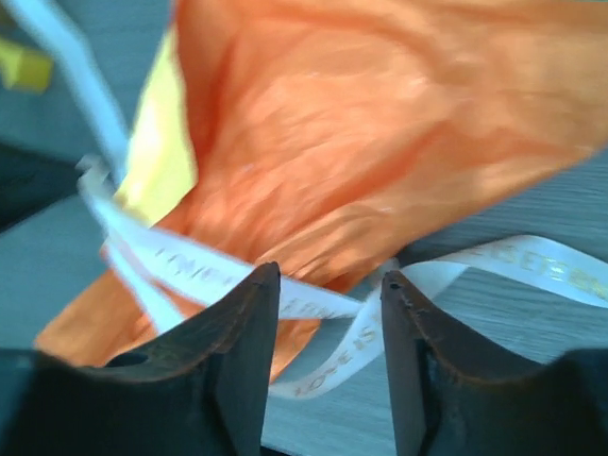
If the gripper's shell got scuffed by the ribbon located at (151, 255), which side, left or right in the camera's view, would the scuff most likely be on? left
Should the gripper head left in the camera's view if it wants to get sideways closer to the ribbon located at (151, 255)? yes
